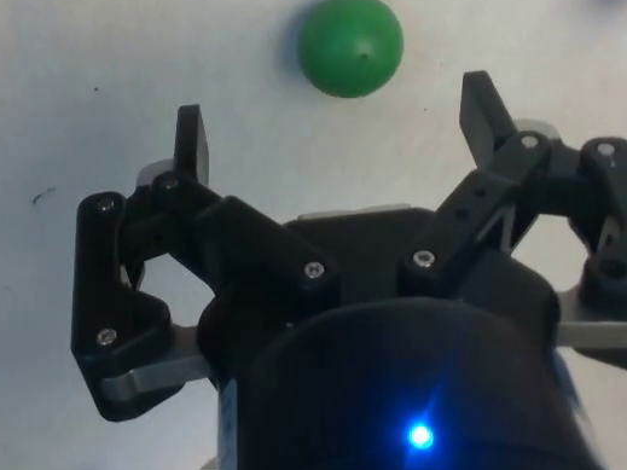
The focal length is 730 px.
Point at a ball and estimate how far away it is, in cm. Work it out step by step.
Position in the image: (350, 44)
Edges: (297, 45), (402, 45)
Apparent span = 402 - 297 = 105 px
Physical span ≈ 4.4 cm
Depth = focal length × physical span / apparent span = 730 × 4.4 / 105 = 30.6 cm
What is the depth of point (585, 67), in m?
0.352
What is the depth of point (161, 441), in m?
0.512
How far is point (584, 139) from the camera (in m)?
0.377
